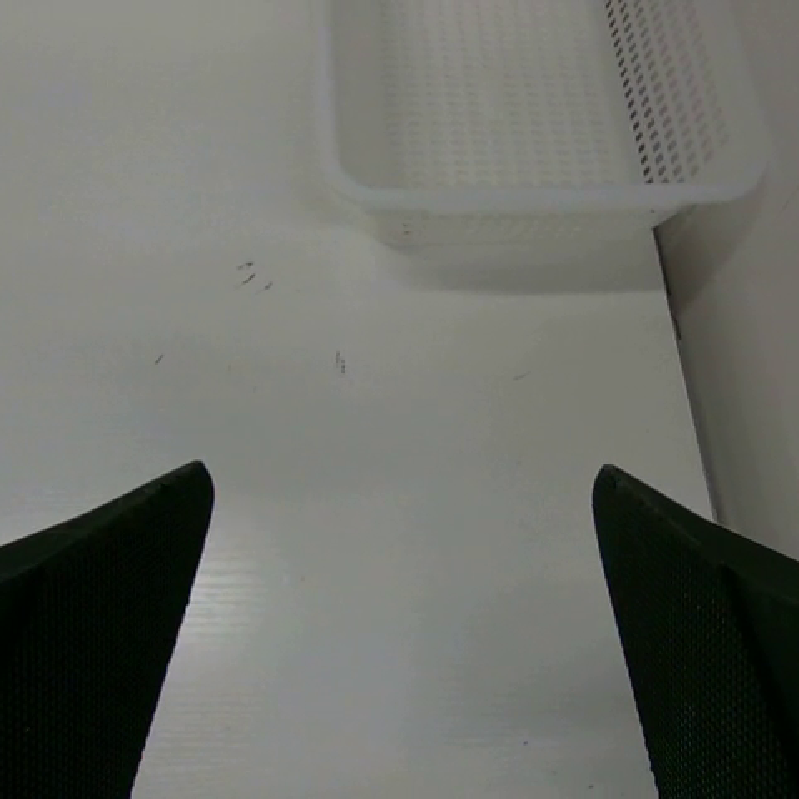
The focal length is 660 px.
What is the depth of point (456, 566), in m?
0.393
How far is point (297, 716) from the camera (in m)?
0.360
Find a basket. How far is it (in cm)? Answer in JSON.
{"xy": [483, 120], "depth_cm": 49.7}
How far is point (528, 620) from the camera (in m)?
0.385
